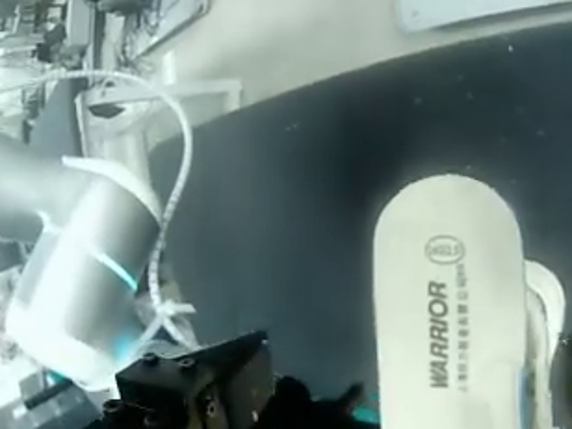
3D dist point (480, 86) to point (203, 175) (cm) = 39.1
point (333, 409) z-depth (cm) = 23.4
Euclidean distance point (498, 292) to the shoe seen at (546, 312) (cm) = 15.7
range to the shoe seen at (546, 312) (cm) = 23.8
